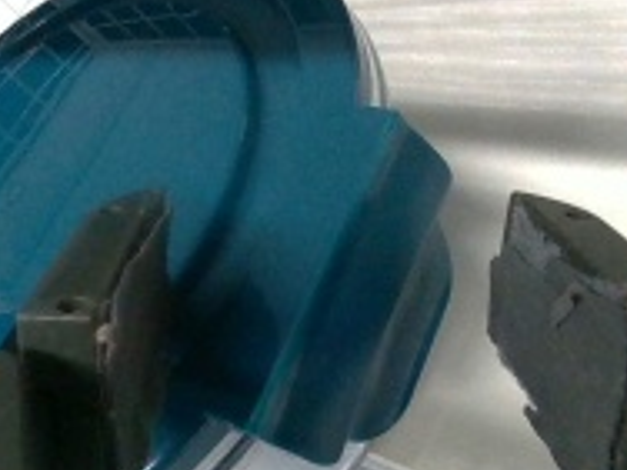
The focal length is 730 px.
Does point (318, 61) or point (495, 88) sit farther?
point (495, 88)

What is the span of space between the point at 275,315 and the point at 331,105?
38 mm

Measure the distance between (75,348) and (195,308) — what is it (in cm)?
3.2

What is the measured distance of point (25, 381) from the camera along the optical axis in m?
0.066

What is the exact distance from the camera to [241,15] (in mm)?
149

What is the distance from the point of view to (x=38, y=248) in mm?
145

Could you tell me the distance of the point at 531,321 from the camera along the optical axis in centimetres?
9.1

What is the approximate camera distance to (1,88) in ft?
0.615

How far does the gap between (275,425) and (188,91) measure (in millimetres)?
75

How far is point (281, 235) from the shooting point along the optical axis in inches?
4.40

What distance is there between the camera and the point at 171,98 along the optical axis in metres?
0.147

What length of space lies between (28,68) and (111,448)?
143mm

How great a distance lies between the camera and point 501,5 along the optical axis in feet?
0.680

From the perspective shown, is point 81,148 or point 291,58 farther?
point 81,148

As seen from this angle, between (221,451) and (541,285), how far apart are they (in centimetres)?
4.7

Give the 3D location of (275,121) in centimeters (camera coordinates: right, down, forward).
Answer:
(-0.7, -2.0, 12.6)

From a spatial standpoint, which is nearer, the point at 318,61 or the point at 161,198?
the point at 161,198

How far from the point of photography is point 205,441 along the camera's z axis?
3.56 inches

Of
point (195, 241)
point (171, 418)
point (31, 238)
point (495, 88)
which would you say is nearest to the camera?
point (171, 418)

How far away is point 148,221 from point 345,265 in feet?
0.100

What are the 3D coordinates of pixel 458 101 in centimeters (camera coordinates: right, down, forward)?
(3.8, -3.6, 19.5)

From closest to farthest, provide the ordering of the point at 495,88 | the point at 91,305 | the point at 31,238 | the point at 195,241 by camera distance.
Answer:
the point at 91,305 → the point at 195,241 → the point at 31,238 → the point at 495,88

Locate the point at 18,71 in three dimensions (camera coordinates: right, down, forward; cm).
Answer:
(-7.9, -4.4, 18.8)
